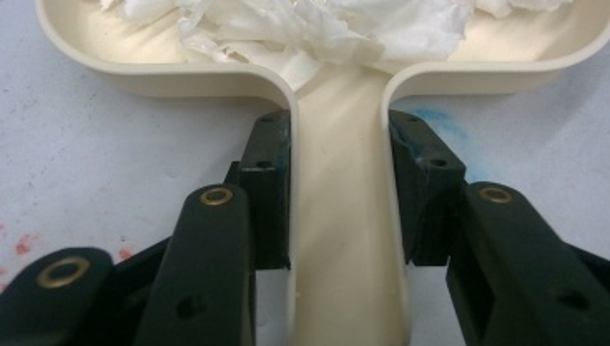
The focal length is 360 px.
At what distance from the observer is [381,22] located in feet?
0.312

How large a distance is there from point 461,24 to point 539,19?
36 millimetres

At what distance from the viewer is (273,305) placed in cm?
11.2

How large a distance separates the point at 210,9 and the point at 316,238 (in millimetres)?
68

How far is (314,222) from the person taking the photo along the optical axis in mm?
96

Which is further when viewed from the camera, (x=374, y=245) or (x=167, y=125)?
(x=167, y=125)

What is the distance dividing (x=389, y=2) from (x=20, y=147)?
0.417 ft

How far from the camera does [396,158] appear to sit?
87 mm

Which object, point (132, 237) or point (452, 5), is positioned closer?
point (452, 5)

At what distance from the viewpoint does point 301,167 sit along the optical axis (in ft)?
0.329

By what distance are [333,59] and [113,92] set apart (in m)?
0.079

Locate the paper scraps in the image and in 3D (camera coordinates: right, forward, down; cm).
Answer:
(331, 7), at (0.7, 9.2, -4.3)

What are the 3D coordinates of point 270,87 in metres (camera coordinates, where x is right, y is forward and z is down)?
(-0.009, 0.096, -0.023)

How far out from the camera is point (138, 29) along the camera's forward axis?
0.111 meters

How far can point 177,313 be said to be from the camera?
0.050m

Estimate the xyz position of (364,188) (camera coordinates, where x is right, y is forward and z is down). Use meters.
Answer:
(0.017, 0.099, 0.004)

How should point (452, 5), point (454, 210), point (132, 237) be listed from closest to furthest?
point (454, 210) → point (452, 5) → point (132, 237)

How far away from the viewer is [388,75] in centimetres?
10.5
